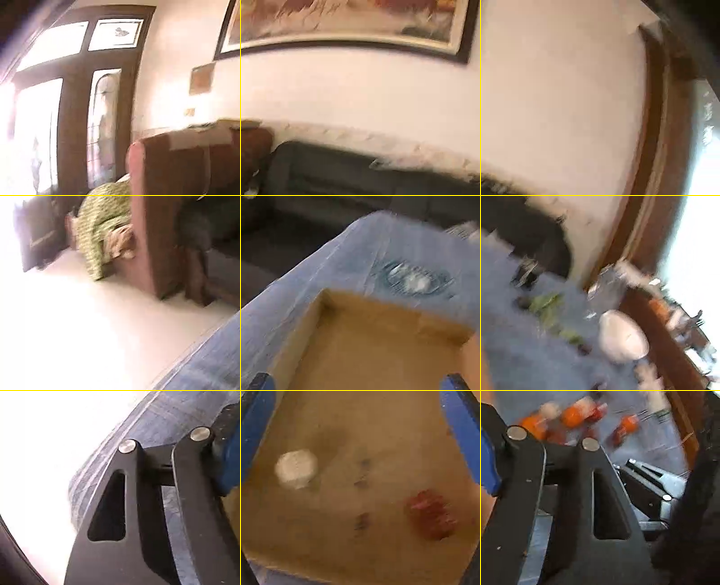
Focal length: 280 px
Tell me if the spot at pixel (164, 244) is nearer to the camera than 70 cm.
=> No
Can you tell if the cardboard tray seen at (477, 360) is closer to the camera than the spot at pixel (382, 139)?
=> Yes
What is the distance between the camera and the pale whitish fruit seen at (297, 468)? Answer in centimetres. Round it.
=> 16
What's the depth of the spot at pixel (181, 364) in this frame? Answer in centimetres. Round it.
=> 24
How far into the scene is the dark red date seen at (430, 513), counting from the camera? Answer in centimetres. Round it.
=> 15
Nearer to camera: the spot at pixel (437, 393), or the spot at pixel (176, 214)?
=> spot at pixel (437, 393)
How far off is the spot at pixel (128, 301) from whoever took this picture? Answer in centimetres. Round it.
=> 124
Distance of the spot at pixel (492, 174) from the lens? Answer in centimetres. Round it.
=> 135
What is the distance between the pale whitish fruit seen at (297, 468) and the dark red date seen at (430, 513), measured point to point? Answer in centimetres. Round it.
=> 10
